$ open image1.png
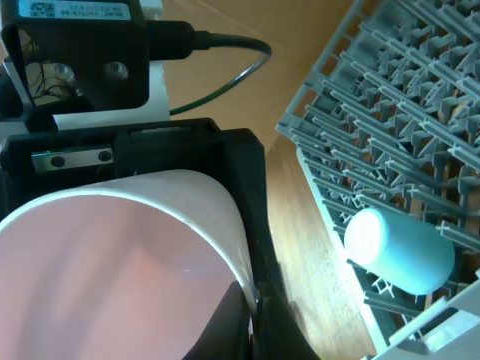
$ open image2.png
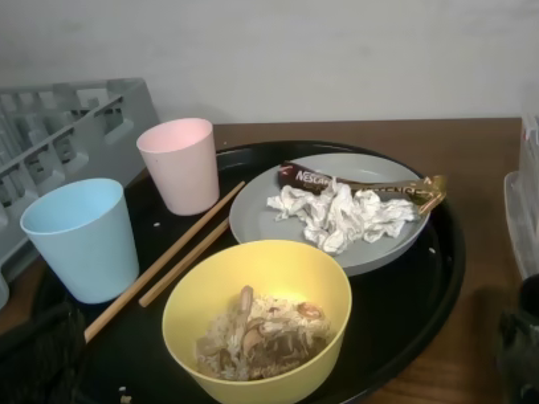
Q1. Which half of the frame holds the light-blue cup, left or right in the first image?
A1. Right

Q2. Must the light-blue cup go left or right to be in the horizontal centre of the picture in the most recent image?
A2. Right

